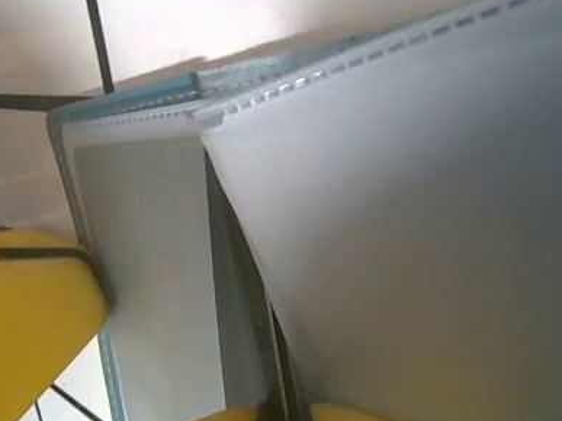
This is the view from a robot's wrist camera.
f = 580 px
* **estimated depth of pixel (217,128):** 8.2 centimetres
* **pixel (54,97) or pixel (395,288) farther away:** pixel (54,97)
* **camera-to-pixel (35,26) distance:** 12.7 centimetres
* **pixel (180,282) depth estimate:** 10.7 centimetres
* **depth of pixel (307,397):** 8.8 centimetres
